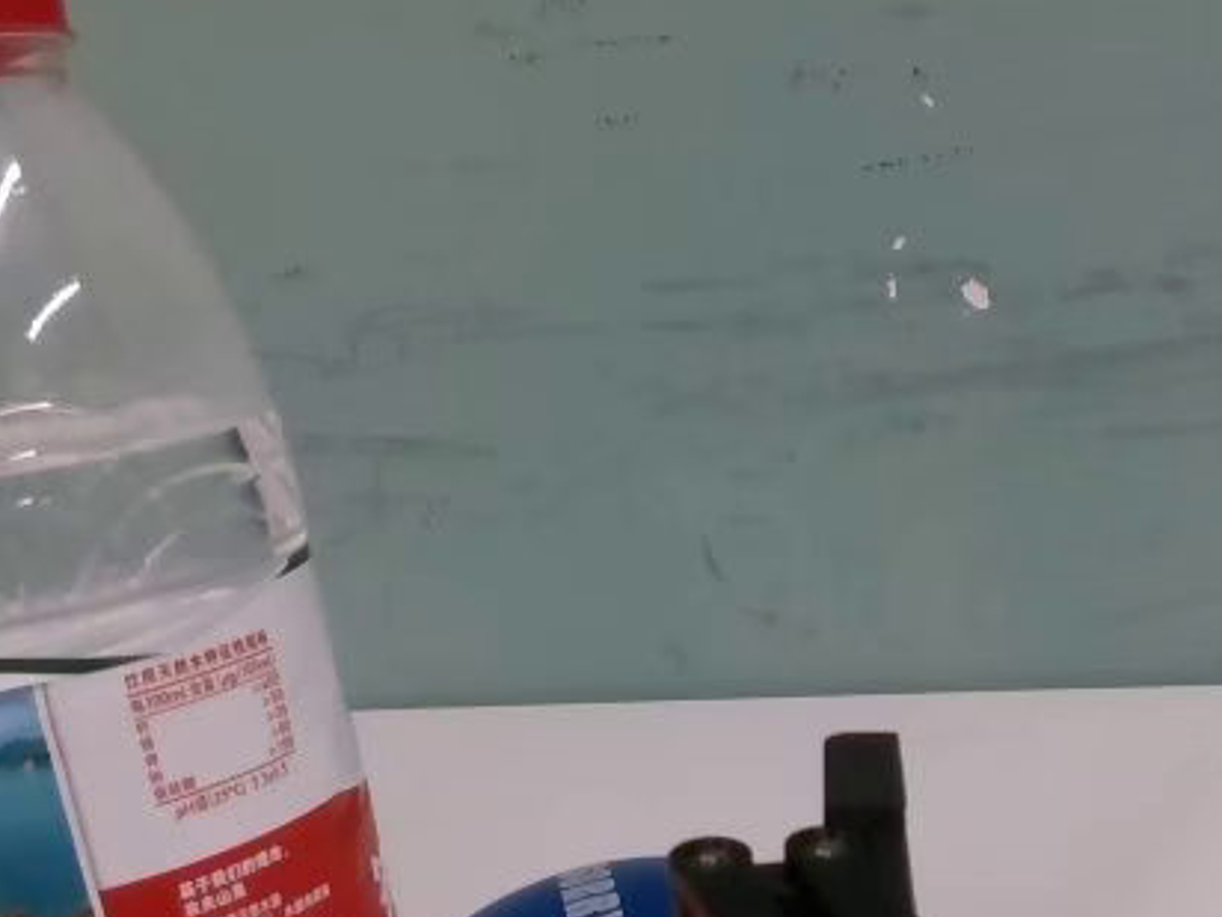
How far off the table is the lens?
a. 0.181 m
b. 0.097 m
a. 0.181 m
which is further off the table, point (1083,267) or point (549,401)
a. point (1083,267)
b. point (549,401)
a. point (1083,267)
